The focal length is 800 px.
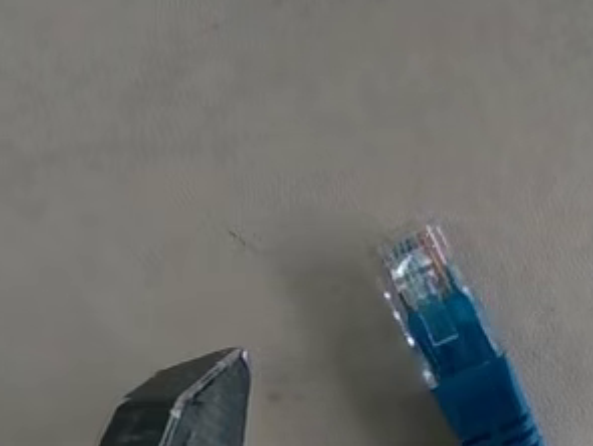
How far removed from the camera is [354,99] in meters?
0.137

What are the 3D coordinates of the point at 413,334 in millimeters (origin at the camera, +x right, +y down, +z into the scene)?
(17, 17, 117)

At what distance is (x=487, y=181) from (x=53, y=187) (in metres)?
0.073

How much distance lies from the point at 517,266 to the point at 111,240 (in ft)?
0.222

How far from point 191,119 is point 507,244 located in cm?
5.7

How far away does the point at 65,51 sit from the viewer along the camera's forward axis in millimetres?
143

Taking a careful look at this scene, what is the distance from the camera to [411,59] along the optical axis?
0.137m

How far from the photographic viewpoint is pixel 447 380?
11.4 centimetres

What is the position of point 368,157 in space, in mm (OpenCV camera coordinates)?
(12, -11, 134)

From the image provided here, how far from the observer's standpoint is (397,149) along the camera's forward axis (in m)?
0.134

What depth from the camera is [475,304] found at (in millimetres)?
121

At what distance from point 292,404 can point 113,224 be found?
4.3 centimetres

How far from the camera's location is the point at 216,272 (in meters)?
0.133

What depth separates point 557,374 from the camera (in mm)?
123

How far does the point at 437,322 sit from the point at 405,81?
4.4 centimetres

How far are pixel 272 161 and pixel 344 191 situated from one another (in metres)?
0.013

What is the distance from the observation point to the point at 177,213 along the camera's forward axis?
0.446ft

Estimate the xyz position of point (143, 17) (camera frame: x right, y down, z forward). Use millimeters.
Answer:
(-26, -35, 143)
